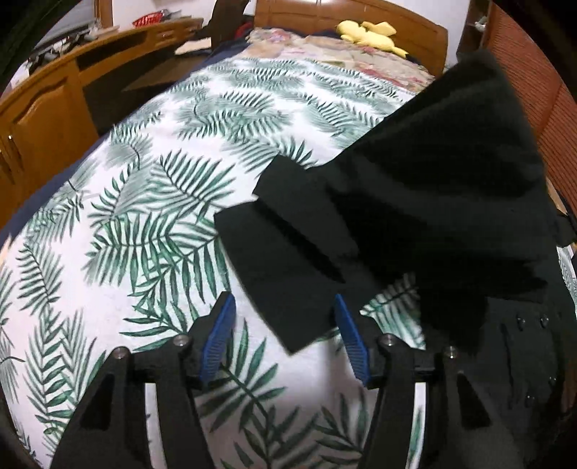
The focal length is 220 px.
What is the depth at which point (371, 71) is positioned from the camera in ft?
2.127

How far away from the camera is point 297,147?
227 millimetres

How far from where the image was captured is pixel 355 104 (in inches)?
13.29

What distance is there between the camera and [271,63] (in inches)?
20.01

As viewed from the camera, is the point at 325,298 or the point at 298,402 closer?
the point at 298,402

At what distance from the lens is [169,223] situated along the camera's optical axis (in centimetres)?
16.0

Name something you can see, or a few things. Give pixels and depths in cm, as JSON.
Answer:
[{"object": "bedspread", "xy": [144, 217], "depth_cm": 16.1}, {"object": "sleeve", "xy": [289, 289], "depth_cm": 13.8}]

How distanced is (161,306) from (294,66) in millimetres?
646

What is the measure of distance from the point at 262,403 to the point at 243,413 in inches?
0.50

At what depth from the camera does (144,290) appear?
0.410ft

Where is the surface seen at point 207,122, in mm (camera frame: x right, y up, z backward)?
(-107, 158, -255)

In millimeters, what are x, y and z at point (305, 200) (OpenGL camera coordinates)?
(12, 26, -142)

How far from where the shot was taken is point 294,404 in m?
0.098

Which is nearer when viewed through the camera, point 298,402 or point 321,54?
point 298,402

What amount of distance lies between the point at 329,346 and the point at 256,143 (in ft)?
0.689

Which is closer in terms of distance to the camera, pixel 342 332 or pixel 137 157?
pixel 342 332

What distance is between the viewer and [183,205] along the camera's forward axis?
17.2cm

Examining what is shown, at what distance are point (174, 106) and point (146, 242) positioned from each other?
0.287 metres
